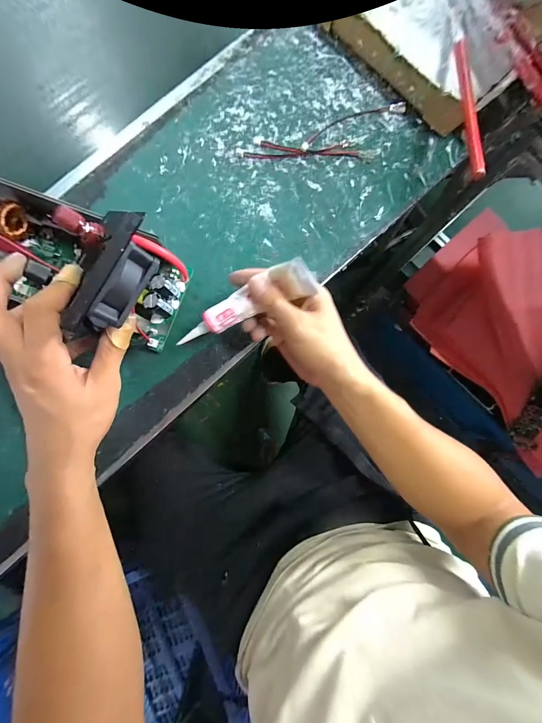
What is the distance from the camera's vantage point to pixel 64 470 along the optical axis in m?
0.211

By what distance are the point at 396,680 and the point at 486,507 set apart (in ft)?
0.553

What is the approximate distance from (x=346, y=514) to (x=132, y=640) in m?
0.291

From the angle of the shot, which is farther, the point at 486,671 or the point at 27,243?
the point at 27,243

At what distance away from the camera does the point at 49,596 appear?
20.7 centimetres

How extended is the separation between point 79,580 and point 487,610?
1.076 feet

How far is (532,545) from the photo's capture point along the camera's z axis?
11.05 inches

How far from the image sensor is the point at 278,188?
0.323m

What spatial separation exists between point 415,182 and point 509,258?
72.2 cm

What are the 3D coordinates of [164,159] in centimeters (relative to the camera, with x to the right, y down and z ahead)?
(-12.1, -23.0, 32.3)

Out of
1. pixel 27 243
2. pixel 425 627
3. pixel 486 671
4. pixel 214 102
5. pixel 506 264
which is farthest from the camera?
pixel 506 264

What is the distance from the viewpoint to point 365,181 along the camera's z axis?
32.6 centimetres

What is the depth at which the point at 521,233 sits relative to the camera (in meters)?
0.788

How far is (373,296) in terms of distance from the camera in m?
1.168

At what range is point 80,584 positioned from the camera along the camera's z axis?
8.51 inches

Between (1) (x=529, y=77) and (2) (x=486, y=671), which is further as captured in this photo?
(1) (x=529, y=77)

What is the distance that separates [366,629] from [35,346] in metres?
0.368

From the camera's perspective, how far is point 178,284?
300mm

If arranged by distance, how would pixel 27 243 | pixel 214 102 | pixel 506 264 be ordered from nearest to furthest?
1. pixel 27 243
2. pixel 214 102
3. pixel 506 264

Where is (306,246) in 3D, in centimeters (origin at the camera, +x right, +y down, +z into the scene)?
(4.0, -13.0, 31.8)

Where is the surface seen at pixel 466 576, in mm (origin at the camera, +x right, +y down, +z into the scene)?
(233, 256, 337)

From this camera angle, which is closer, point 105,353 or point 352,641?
point 105,353

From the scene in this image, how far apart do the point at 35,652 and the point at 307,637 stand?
224 millimetres
